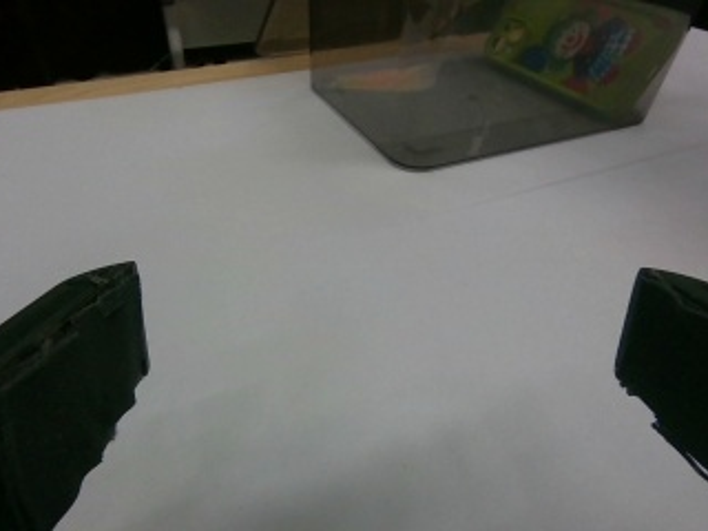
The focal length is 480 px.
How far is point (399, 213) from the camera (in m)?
0.267
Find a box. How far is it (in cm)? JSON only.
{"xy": [465, 80], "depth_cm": 26.9}
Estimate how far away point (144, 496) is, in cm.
14.9
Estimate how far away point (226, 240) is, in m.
0.245
